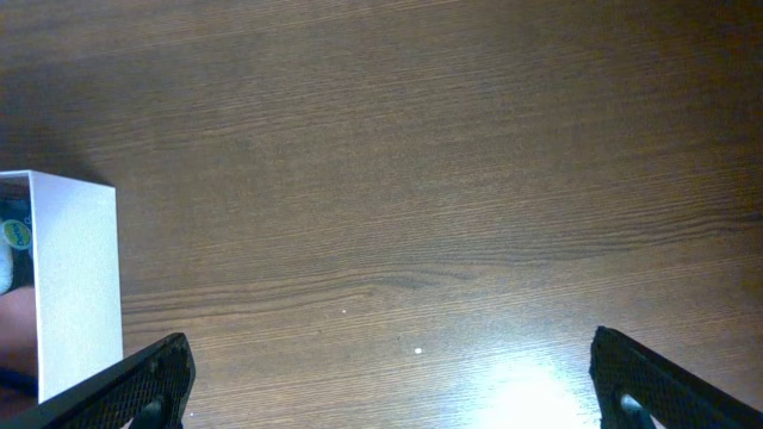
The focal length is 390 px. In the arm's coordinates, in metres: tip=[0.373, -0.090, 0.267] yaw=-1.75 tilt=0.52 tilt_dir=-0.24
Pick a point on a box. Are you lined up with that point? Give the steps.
Box: at (75, 252)
Where the gripper would land: (369, 275)
Error right in the picture ~ -0.238 m
Error up in the picture ~ 0.021 m
Picture right, in the arm's axes = (cos(yaw), sin(yaw)) = (cos(-1.75), sin(-1.75)) = (-0.178, -0.984)
Picture up, in the arm's axes = (-sin(yaw), cos(yaw)) = (0.984, -0.178)
Move = error right * picture right + error up * picture up = -0.238 * (-0.178, -0.984) + 0.021 * (0.984, -0.178) = (0.063, 0.230) m
Target = tip + move = (0.373, -0.090) + (0.063, 0.230) = (0.436, 0.140) m
Distance to move = sqrt(0.063**2 + 0.230**2) = 0.238 m
Lined up (within 0.02 m)? 0.238 >= 0.02, so no
